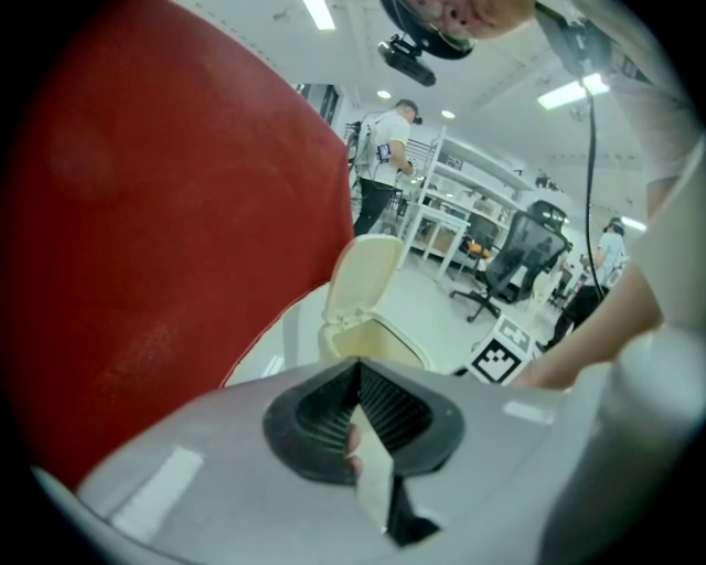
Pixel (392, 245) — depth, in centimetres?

34.9 cm

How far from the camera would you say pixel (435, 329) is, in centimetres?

111.9 cm

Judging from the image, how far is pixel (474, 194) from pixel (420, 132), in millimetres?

5826 mm

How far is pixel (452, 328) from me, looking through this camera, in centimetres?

118.2 cm

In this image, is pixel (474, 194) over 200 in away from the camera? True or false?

false

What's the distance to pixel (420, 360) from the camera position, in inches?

14.9 in

